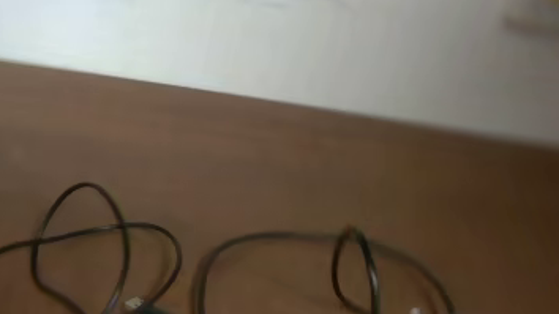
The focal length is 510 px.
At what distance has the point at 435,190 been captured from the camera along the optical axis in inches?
21.00

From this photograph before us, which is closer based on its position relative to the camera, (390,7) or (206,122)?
(206,122)

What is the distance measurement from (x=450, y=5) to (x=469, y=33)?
4.4 centimetres

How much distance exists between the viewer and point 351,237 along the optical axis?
428 mm

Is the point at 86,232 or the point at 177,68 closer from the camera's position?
the point at 86,232

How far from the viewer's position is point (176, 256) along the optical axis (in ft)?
1.170

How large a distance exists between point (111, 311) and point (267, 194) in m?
0.188

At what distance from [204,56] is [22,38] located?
21.6cm

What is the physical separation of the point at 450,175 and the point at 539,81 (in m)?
0.205

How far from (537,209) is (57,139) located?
46.6cm

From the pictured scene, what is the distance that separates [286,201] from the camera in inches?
17.80

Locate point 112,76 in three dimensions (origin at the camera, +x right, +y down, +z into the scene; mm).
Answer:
(-202, -98, 598)

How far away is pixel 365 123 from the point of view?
2.098ft

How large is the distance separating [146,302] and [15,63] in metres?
0.403

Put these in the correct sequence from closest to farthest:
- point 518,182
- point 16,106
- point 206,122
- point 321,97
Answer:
point 16,106, point 206,122, point 518,182, point 321,97

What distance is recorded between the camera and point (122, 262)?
0.337 metres

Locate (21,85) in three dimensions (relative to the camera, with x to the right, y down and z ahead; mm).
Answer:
(-283, -78, 524)

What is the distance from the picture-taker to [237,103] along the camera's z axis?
0.608 meters

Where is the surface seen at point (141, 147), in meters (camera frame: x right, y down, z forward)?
(-0.131, -0.009, 0.471)

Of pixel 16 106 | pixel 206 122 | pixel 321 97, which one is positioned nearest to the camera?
pixel 16 106

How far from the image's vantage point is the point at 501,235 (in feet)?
1.594

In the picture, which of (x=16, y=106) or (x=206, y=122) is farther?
(x=206, y=122)

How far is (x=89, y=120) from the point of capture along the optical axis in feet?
1.617
